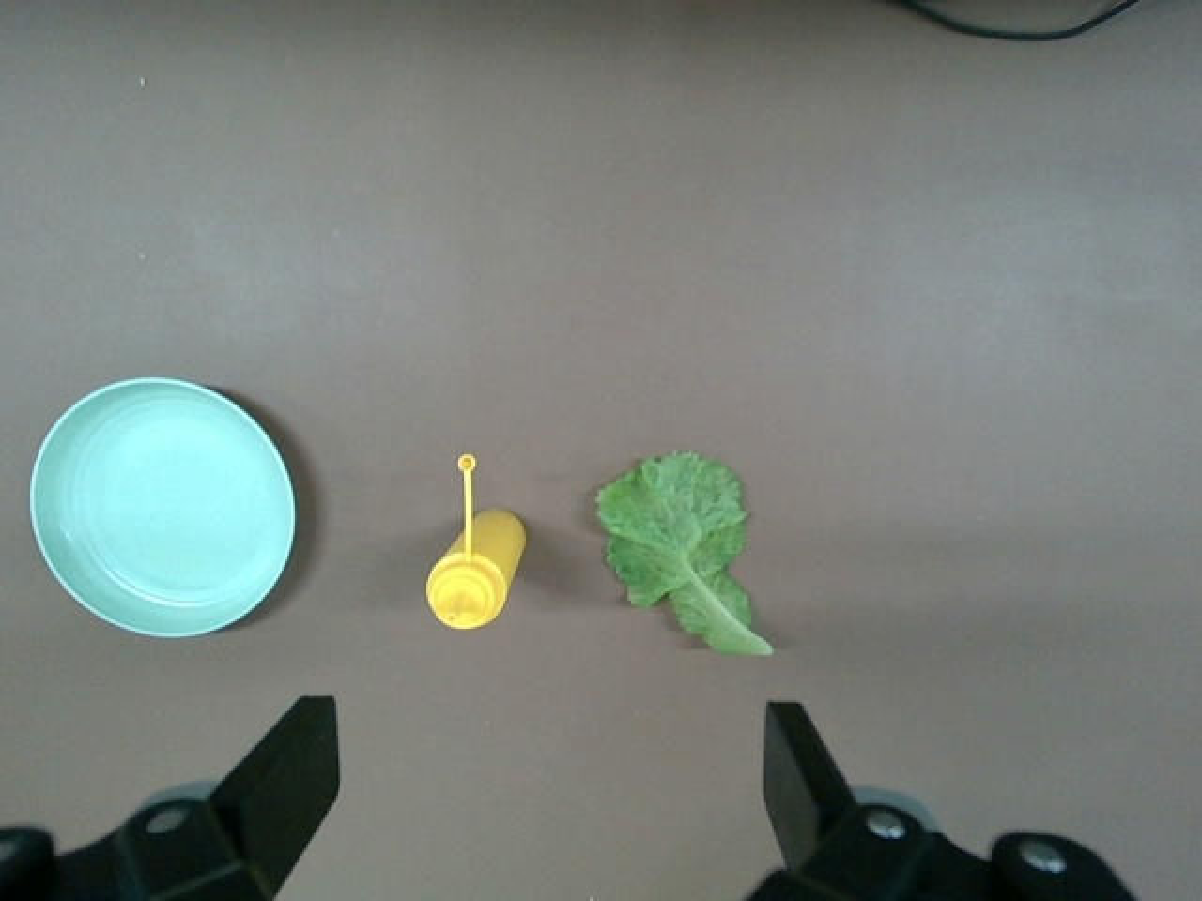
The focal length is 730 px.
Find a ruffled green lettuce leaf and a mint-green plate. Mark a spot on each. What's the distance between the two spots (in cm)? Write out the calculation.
Ruffled green lettuce leaf: pixel (677, 541), depth ≈ 55.0 cm
Mint-green plate: pixel (162, 503), depth ≈ 56.2 cm
Difference across the image ≈ 40.0 cm
Depth difference = 56.2 - 55.0 = 1.2 cm
Straight-line distance = sqrt(difference across the image^2 + depth difference^2) = sqrt(40.0^2 + 1.2^2) = 40.0 cm
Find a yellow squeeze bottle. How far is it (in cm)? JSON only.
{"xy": [474, 573], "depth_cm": 42.1}
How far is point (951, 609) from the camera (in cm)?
57.6
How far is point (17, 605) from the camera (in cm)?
57.6
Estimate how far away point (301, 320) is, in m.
0.551
